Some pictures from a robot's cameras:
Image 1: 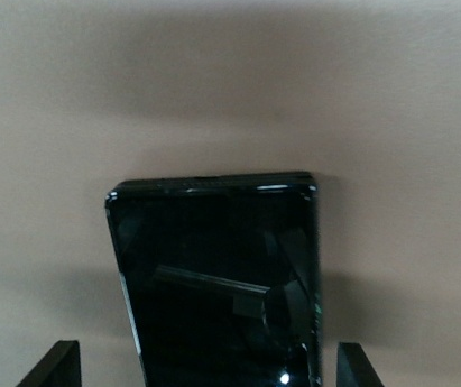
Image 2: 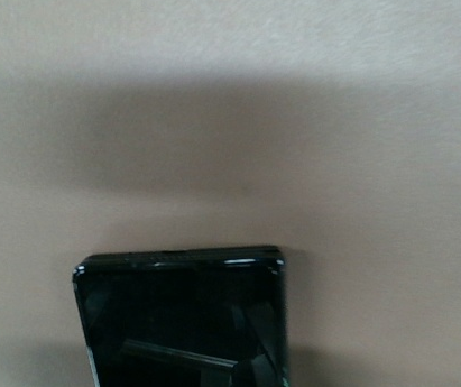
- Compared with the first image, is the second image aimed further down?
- no
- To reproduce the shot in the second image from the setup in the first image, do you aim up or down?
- up
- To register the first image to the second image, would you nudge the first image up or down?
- down
